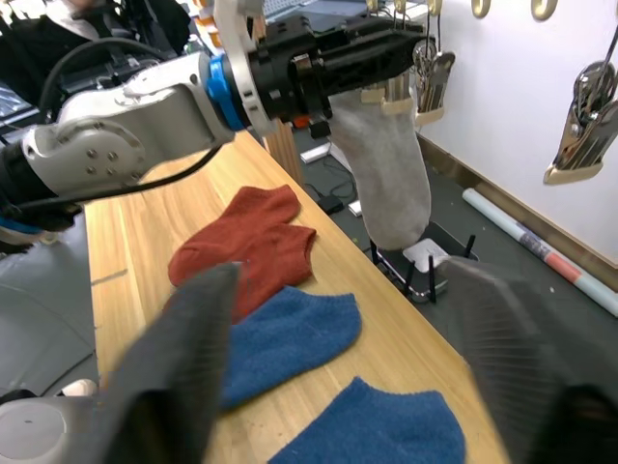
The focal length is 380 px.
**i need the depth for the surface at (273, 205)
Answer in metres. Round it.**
The depth is 0.50 metres.

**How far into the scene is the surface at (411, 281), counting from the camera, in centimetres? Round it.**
Maybe 107 centimetres.

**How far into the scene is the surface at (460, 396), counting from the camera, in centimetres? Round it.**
The camera is 29 centimetres from the surface at (460, 396).

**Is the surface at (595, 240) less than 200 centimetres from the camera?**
Yes

